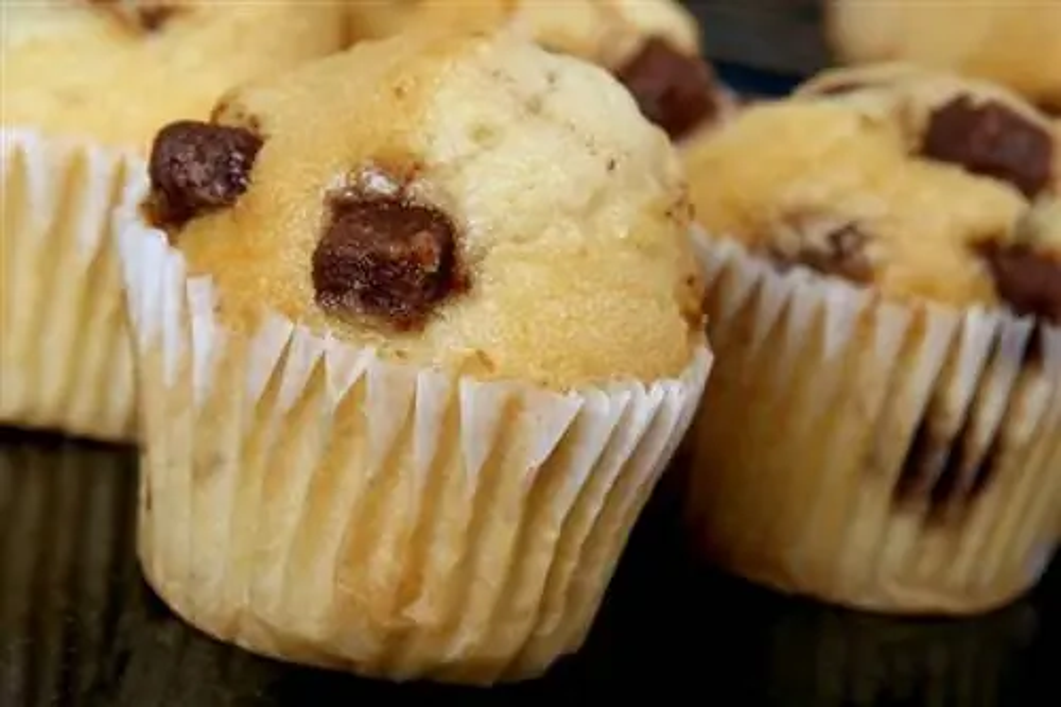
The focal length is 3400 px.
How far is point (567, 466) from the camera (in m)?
0.286
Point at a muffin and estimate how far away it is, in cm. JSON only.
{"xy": [408, 357], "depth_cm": 27.9}
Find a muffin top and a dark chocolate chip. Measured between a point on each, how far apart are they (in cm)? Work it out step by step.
Muffin top: pixel (444, 211), depth ≈ 28.3 cm
Dark chocolate chip: pixel (385, 260), depth ≈ 27.7 cm
Difference across the image ≈ 0.6 cm
Depth difference = 28.3 - 27.7 = 0.6 cm
Straight-line distance = sqrt(difference across the image^2 + depth difference^2) = sqrt(0.6^2 + 0.6^2) = 0.8 cm
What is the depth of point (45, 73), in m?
0.316
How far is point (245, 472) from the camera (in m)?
0.292
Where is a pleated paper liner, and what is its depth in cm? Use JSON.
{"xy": [376, 489], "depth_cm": 28.7}
